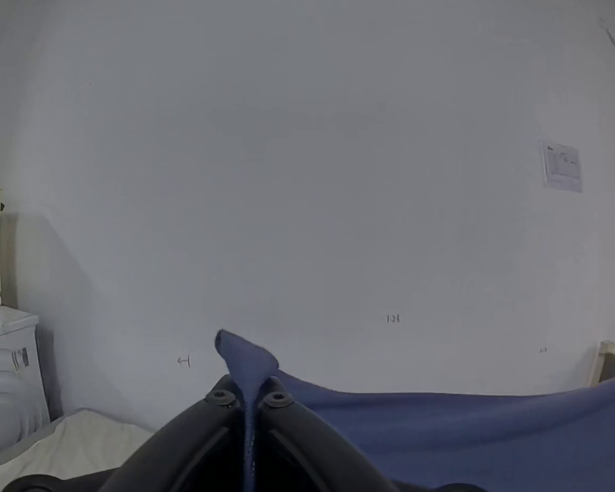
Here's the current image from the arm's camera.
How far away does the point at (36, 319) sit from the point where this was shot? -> 81.0 cm
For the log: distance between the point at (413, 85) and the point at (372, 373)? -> 91.0 cm
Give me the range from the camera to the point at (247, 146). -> 88.9 cm
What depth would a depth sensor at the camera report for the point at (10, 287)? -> 93.3 cm
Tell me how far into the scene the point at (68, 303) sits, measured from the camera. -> 92.1 cm
